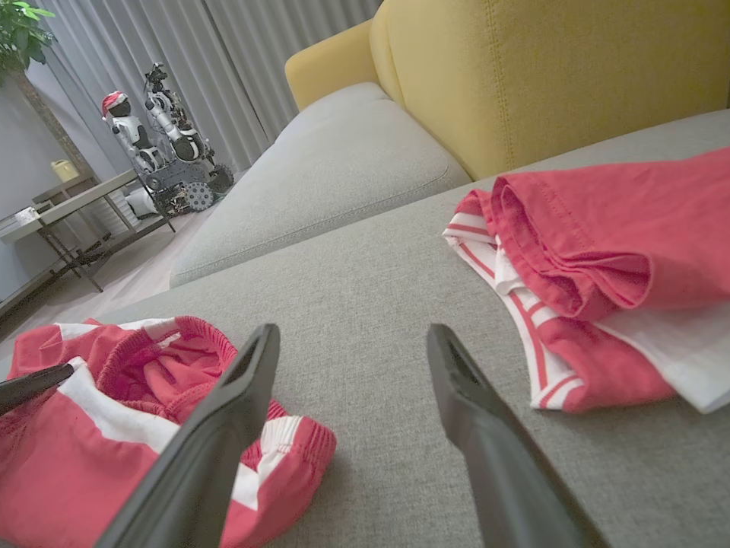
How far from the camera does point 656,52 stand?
17.65 inches

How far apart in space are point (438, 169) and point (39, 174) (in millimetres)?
3316

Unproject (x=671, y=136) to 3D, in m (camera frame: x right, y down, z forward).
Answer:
(0.282, -0.126, 0.361)

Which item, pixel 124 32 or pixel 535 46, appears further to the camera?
pixel 124 32

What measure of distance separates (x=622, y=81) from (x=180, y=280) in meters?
0.69

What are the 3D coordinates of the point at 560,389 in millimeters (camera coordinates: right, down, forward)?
(77, 45, 147)

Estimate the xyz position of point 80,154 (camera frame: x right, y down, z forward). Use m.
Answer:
(-2.207, -0.935, 2.866)

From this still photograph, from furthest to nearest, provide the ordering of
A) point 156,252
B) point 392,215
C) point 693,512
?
point 156,252
point 392,215
point 693,512

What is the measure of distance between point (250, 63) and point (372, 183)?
10.568 ft

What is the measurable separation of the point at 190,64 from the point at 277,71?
734mm

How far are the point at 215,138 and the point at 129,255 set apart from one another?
1.59 metres

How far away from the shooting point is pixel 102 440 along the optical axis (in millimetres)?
184

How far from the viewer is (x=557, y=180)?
20.9cm

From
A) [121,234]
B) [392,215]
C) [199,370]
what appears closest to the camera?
[199,370]

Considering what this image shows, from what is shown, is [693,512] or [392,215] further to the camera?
[392,215]

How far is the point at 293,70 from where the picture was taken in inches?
101.09

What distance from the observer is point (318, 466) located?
144 mm

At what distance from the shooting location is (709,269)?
12.8 centimetres

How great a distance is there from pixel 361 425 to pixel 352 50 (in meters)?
2.70

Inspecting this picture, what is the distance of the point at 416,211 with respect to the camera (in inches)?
14.90

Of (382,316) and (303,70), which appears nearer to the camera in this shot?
(382,316)

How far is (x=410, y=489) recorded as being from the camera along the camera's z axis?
143 mm

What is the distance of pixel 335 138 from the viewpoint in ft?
3.26
